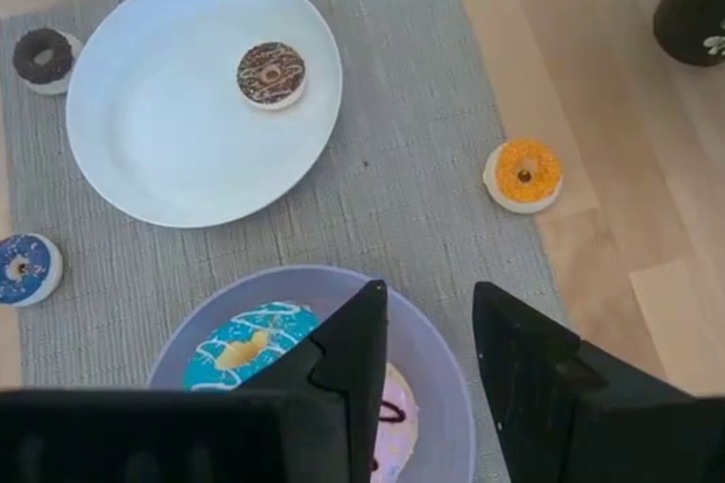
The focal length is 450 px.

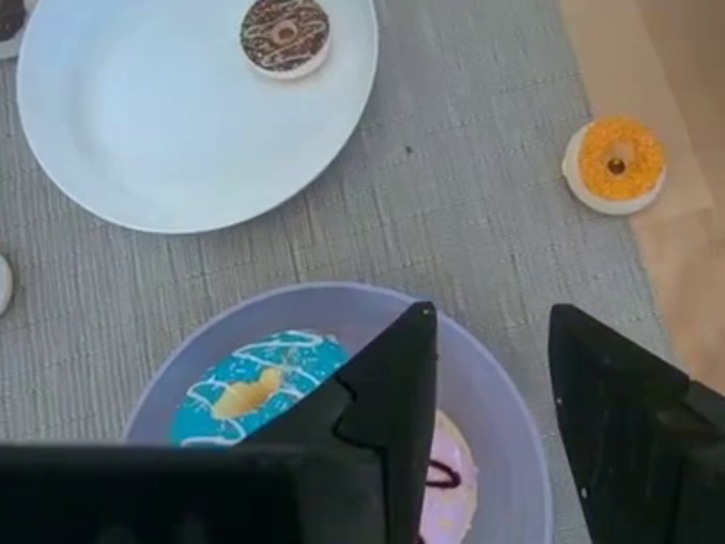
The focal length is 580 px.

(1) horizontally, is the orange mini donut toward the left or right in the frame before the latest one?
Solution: right
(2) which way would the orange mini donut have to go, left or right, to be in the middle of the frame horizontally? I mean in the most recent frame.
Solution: left
